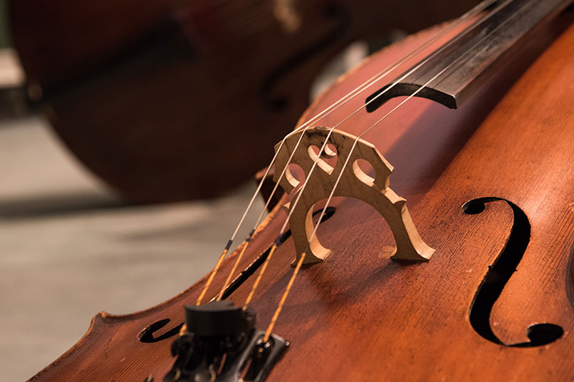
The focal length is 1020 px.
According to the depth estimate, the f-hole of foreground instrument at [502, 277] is sixty-four centimetres from the camera.
